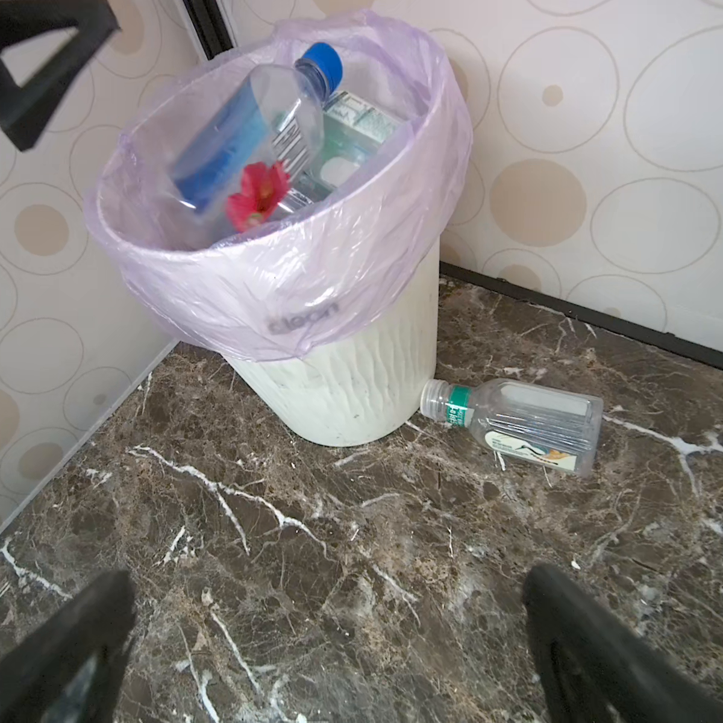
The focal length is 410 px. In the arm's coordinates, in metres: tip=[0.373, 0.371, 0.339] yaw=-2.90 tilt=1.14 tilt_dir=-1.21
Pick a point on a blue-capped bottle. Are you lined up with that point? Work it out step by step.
Blue-capped bottle: at (266, 129)
Going straight down, the gripper lands at: (426, 661)
Error right in the image ≈ -0.045 m
Error up in the image ≈ 0.279 m
Image right, in the arm's axes = (cos(yaw), sin(yaw)) = (cos(-2.90), sin(-2.90)) = (-0.971, -0.239)
Image up, in the arm's axes = (-sin(yaw), cos(yaw)) = (0.239, -0.971)
Move = error right × image right + error up × image up = -0.045 × (-0.971, -0.239) + 0.279 × (0.239, -0.971) = (0.110, -0.260) m
Target = tip + move = (0.373, 0.371) + (0.110, -0.260) = (0.483, 0.111) m
Length of the move = √(0.110² + (-0.260)²) = 0.282 m
Lined up (within 0.02 m)? 0.282 ≥ 0.02, so no
